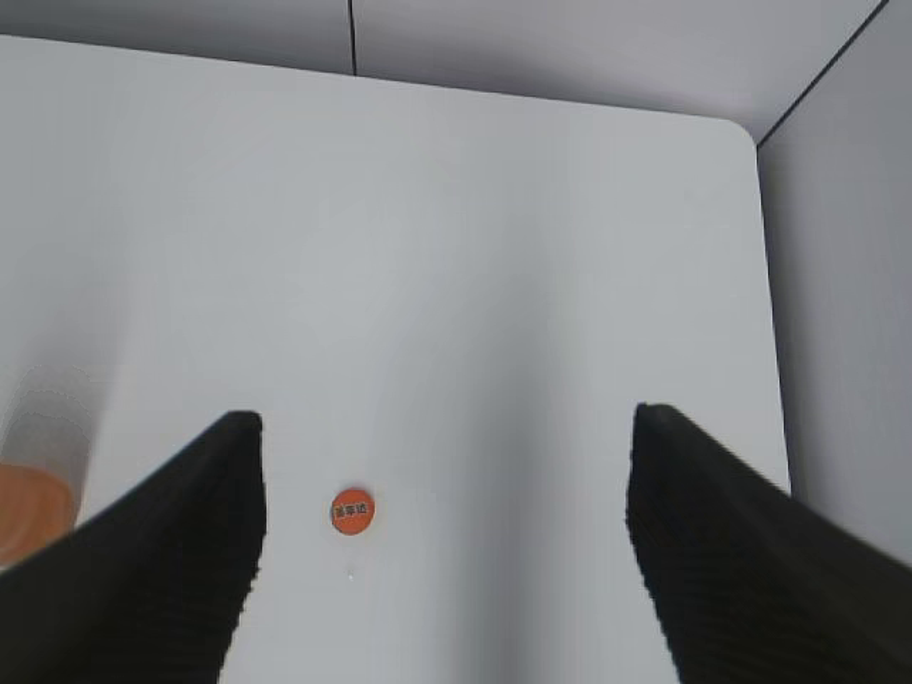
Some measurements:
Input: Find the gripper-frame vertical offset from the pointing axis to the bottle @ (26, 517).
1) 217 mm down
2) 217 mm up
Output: 1) 217 mm down
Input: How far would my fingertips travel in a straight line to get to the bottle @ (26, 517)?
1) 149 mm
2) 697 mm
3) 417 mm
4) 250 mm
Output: 3) 417 mm
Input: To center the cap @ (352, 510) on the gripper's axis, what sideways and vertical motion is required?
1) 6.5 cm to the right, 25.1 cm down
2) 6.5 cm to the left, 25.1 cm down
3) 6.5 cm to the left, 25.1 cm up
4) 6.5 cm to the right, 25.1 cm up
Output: 2) 6.5 cm to the left, 25.1 cm down
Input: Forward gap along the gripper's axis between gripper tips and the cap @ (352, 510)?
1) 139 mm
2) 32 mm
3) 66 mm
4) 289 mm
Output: 4) 289 mm
